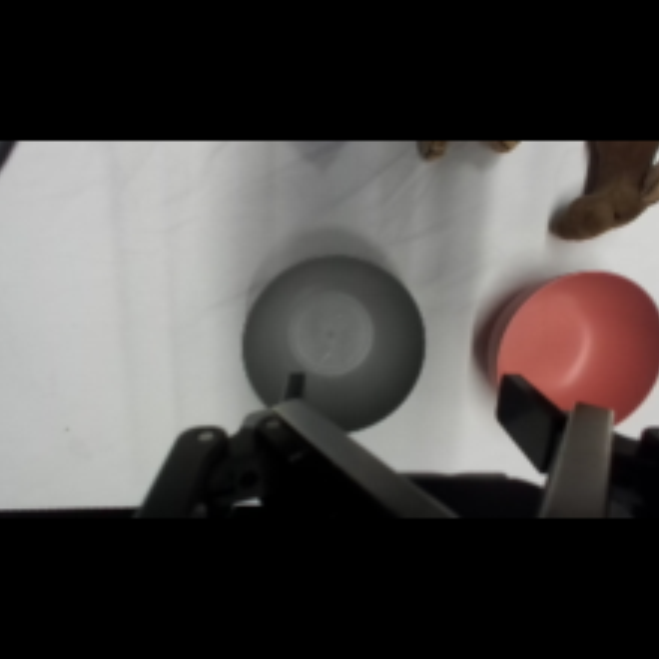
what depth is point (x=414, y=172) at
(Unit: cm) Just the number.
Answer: 37.5
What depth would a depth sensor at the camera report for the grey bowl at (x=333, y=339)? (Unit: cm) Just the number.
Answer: 40.0
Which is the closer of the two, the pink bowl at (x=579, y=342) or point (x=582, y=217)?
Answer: point (x=582, y=217)
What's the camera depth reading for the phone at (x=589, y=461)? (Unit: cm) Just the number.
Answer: No phone in this image
